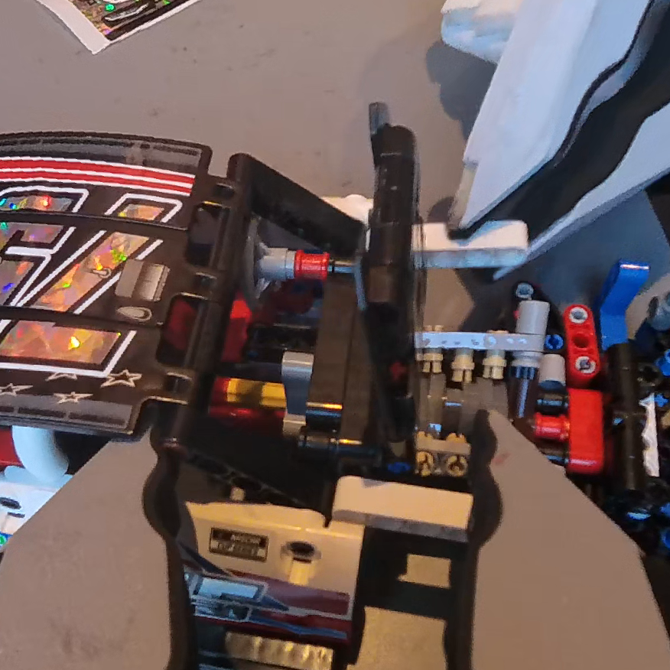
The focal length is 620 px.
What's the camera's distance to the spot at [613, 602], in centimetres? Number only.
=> 7.7
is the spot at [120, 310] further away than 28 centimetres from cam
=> nope
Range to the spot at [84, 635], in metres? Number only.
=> 0.070
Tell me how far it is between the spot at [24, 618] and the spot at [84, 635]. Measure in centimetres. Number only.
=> 0.9
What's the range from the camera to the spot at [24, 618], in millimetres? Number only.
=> 73
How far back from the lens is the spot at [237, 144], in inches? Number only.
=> 10.2
